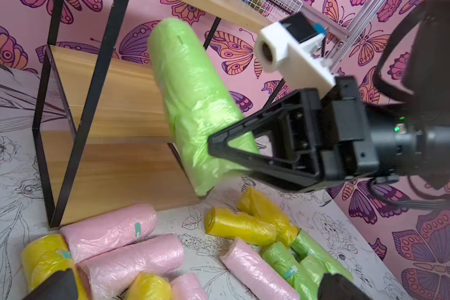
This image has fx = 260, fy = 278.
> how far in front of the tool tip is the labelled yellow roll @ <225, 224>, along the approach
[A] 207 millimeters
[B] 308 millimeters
B
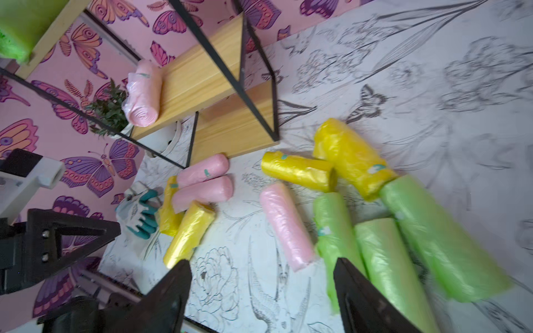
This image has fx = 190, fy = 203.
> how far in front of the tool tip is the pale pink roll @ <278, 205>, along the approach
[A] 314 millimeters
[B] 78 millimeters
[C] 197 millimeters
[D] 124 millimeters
C
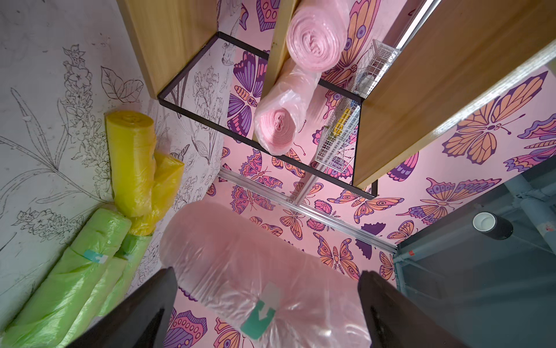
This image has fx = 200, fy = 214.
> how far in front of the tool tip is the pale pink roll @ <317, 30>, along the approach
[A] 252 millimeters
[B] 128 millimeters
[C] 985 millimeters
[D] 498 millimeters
B
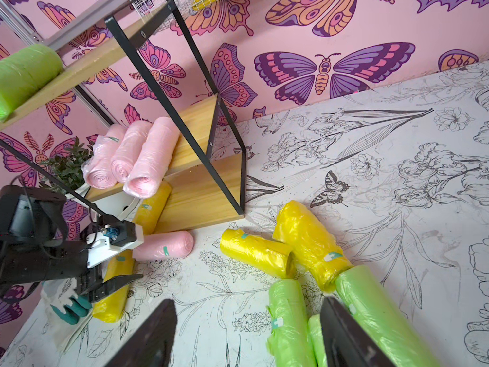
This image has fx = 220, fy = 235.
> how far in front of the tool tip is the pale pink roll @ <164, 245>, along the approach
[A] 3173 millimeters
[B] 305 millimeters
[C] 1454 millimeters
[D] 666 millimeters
B
